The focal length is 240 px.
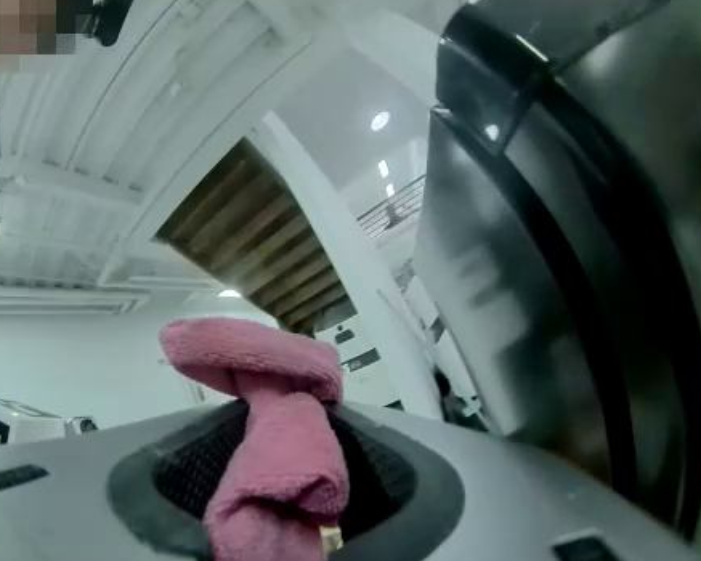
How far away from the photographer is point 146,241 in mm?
1726

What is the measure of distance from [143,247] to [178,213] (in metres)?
0.493

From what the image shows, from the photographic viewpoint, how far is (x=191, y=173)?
148.0cm

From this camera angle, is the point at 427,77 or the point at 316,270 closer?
the point at 427,77

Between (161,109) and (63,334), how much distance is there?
8.348 feet

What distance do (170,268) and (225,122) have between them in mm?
2009

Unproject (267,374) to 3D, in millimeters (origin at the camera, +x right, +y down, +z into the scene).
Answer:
(-33, 39, 91)

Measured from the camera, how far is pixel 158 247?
1.908 meters

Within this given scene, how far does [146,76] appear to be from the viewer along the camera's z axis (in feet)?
2.833

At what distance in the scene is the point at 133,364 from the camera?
208.9cm

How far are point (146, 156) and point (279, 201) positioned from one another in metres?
1.245

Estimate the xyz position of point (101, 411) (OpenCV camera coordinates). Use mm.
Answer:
(-2481, 1431, 1470)

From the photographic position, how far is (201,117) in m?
1.299

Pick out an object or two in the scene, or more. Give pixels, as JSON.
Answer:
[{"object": "pink cloth", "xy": [257, 433]}]

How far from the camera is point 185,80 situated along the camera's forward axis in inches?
41.82

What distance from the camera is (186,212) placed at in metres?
1.860

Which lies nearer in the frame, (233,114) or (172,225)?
(233,114)

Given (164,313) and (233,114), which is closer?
(233,114)
